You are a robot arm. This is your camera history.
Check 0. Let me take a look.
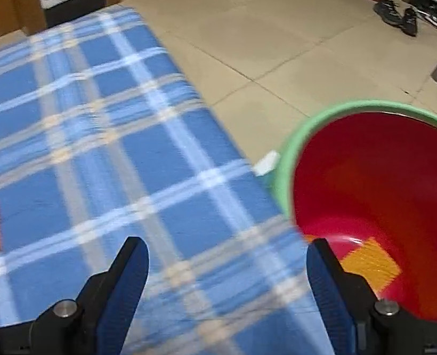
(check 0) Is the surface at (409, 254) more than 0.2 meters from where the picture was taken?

Yep

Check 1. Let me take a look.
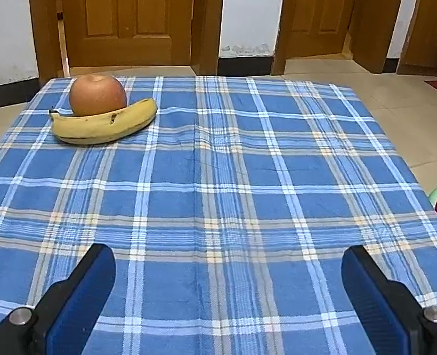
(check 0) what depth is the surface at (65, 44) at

0.301 meters, roughly.

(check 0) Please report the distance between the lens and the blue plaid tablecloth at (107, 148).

Close to 0.223 meters.

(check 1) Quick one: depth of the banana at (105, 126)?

The banana at (105, 126) sits about 0.365 meters away.

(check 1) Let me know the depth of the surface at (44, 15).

It's 1.301 meters away.

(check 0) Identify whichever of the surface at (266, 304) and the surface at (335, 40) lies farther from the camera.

The surface at (335, 40) sits farther back.

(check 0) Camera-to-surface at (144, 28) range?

It's roughly 0.320 meters from the lens.

